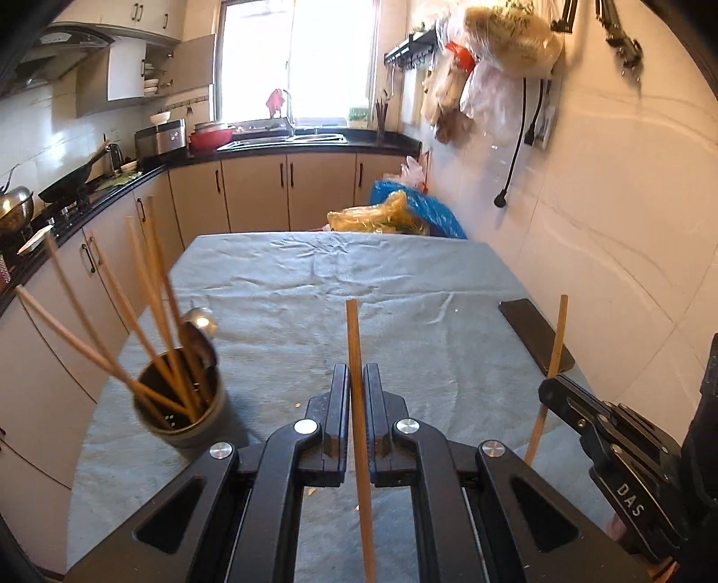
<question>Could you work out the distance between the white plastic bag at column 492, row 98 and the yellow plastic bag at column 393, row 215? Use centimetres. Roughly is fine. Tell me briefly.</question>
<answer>Around 52 centimeters, point to point.</answer>
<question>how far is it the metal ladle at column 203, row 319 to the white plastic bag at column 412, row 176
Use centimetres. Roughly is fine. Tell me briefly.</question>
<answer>My estimate is 121 centimeters.</answer>
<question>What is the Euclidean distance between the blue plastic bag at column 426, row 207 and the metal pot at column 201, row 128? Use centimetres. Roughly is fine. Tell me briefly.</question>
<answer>Just about 151 centimeters.</answer>
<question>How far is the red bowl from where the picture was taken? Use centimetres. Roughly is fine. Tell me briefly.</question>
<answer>The camera is 133 centimeters from the red bowl.</answer>
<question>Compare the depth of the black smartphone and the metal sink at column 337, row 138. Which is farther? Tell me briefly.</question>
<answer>The metal sink is farther.</answer>
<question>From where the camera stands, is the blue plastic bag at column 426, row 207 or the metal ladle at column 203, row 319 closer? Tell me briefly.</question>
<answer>That's the metal ladle.</answer>
